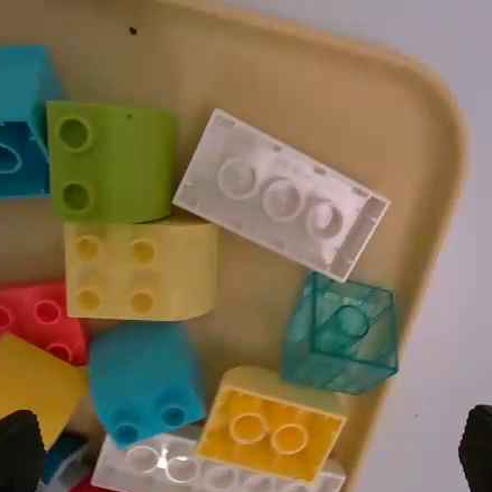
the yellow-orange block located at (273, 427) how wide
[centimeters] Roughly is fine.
5
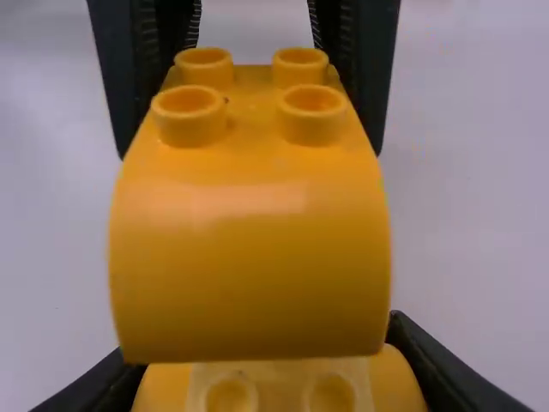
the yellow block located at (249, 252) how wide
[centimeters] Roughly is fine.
3
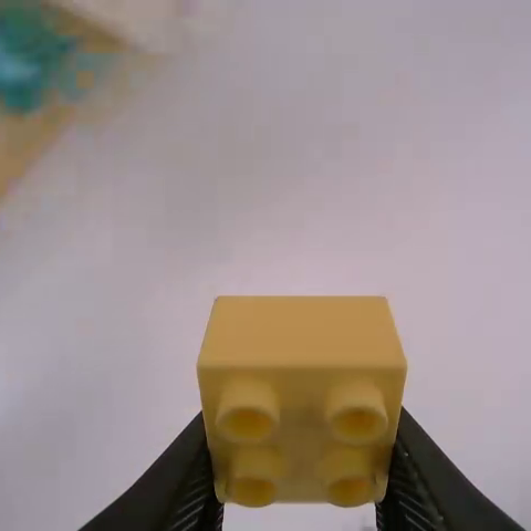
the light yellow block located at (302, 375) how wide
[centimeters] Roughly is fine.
3
